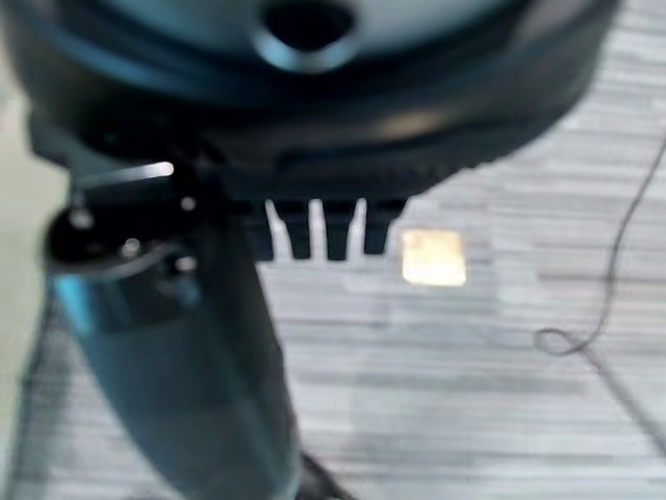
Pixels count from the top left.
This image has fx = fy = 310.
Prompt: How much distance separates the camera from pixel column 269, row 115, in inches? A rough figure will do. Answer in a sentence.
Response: The z-distance from the camera to pixel column 269, row 115 is 2 in.

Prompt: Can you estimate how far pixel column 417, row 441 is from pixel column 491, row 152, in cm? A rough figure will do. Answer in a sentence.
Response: The distance of pixel column 491, row 152 from pixel column 417, row 441 is about 66 cm.

